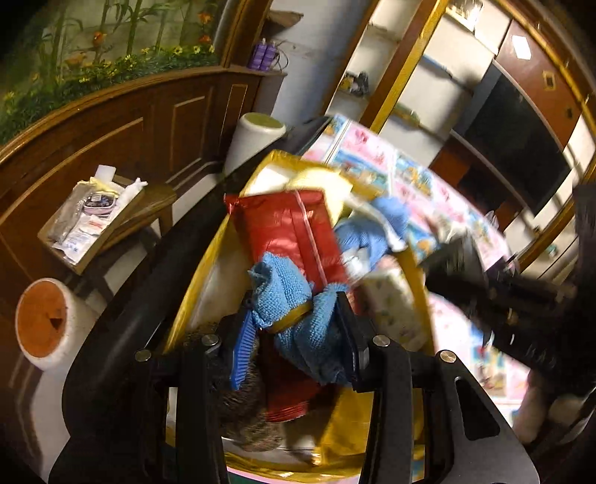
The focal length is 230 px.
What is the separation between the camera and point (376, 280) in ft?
0.524

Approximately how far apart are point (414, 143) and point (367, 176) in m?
1.368

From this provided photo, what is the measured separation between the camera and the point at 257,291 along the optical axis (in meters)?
0.101

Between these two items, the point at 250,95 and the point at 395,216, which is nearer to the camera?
the point at 395,216

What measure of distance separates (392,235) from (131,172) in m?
0.966

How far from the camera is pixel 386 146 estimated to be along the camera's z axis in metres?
0.552

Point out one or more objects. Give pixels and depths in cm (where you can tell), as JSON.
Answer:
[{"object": "yellow box", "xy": [197, 290]}, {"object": "blue rolled towel", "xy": [291, 298], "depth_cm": 10.5}, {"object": "white stool", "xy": [41, 320]}]

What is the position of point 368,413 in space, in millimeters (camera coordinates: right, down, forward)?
(42, 98, 101)

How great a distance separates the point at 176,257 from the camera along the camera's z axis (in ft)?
0.588

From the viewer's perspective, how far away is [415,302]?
7.64 inches

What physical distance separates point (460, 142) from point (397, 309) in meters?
1.764

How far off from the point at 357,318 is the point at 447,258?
7.3 centimetres

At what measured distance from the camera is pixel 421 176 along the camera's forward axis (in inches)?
21.11

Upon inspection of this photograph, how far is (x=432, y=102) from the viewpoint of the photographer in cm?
116.5

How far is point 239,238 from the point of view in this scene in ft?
0.505

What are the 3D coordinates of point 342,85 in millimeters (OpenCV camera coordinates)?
(298, -994, 1168)

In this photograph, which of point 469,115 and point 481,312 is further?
point 469,115

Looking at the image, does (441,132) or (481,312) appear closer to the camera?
(481,312)
